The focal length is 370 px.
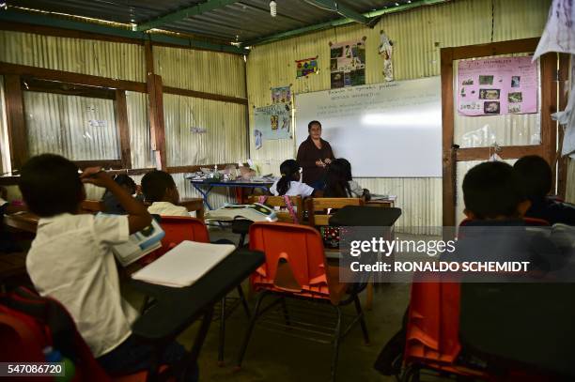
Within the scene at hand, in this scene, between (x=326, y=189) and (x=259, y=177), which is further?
(x=259, y=177)

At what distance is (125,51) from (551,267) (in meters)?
4.92

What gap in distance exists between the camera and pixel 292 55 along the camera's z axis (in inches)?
223

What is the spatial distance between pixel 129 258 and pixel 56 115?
144 inches

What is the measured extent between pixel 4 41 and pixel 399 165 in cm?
458

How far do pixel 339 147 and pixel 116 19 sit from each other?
327 cm

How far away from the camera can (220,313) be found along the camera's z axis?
2.36m

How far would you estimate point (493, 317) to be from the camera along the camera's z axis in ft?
2.67

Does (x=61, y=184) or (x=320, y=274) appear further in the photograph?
(x=320, y=274)

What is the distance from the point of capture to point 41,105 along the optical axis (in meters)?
3.97

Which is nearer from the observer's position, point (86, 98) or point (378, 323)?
point (378, 323)

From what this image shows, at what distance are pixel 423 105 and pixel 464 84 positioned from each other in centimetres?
51

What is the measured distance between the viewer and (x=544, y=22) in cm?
406

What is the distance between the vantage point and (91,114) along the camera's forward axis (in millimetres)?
4402

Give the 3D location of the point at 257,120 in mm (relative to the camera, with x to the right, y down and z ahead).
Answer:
(-489, -1164, 6152)

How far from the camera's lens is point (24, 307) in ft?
2.62

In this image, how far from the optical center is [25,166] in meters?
1.01

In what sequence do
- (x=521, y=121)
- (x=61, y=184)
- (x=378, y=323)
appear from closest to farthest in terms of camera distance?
(x=61, y=184), (x=378, y=323), (x=521, y=121)

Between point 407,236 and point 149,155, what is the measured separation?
11.6ft

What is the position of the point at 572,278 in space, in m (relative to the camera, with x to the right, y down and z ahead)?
(0.88, 0.27, 1.15)

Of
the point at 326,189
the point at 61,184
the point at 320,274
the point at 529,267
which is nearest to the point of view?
the point at 61,184

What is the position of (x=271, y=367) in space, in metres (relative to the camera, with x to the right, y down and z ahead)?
(-0.09, 0.92, 1.93)

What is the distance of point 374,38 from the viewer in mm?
4914
